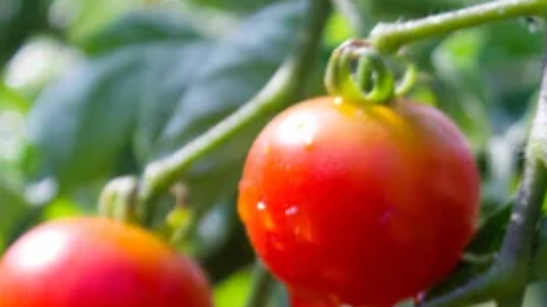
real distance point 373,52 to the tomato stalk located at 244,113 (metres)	0.046
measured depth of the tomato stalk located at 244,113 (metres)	0.332
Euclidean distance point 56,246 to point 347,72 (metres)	0.056
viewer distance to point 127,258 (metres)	0.325
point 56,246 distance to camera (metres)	0.323
